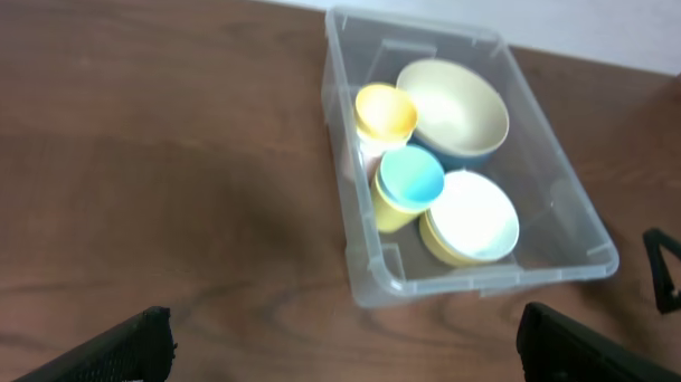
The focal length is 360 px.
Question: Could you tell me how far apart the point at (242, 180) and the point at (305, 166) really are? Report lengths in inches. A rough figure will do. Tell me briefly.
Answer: Roughly 3 in.

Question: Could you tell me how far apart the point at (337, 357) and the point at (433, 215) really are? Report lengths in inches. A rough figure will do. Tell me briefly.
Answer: Roughly 8 in.

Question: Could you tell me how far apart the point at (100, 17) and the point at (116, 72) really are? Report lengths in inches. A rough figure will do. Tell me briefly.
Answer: Roughly 5 in.

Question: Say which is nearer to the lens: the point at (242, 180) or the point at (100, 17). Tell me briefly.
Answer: Going with the point at (242, 180).

